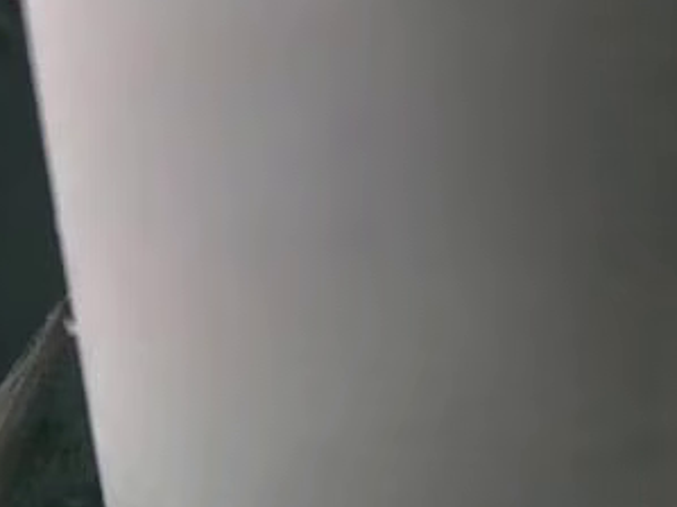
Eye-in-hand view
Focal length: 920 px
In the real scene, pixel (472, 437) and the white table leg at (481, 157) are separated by 0.7 inches, point to point.
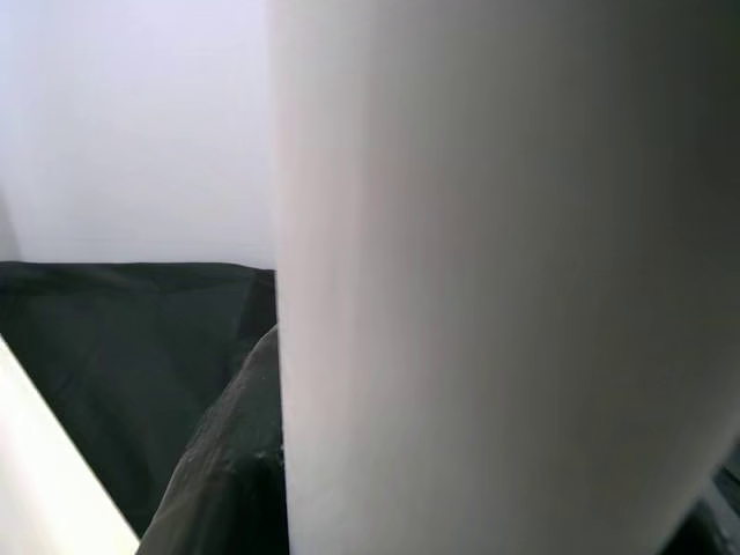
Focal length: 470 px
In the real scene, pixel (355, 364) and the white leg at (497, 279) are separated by 1.0 inches, point to point.
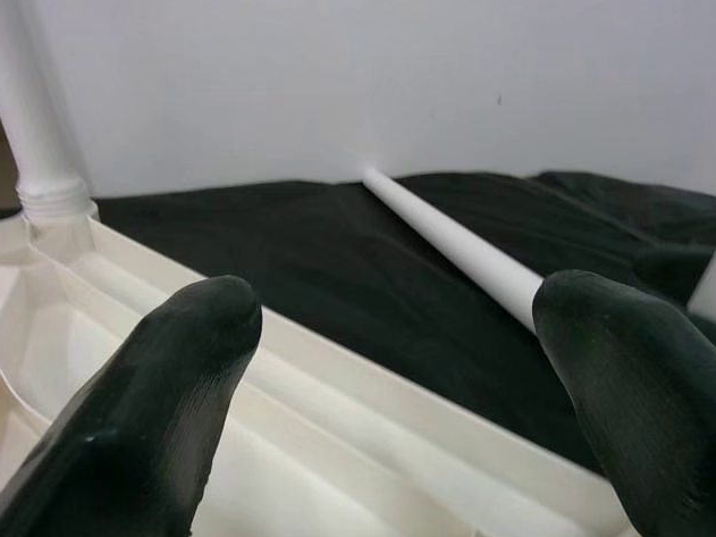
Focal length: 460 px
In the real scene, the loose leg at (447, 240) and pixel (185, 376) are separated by 15.1 inches, point to point.
